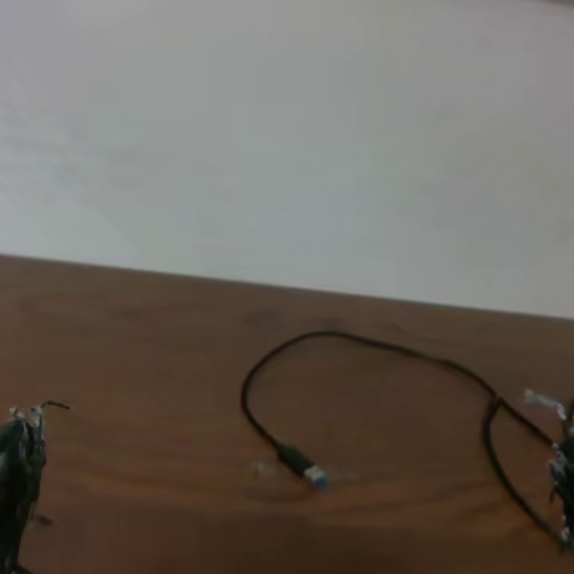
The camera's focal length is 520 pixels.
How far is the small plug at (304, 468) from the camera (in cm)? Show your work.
True size ≈ 4.6 cm
Edge pixels: (277, 447), (324, 484)
Size in the image = √((324 − 277)² + (484 − 447)²) = 60 px
Depth = focal length × true size / size in the image = 520 × 4.6 / 60 = 39.9 cm
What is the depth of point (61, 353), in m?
0.480
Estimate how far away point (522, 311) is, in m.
0.687
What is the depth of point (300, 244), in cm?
64.0
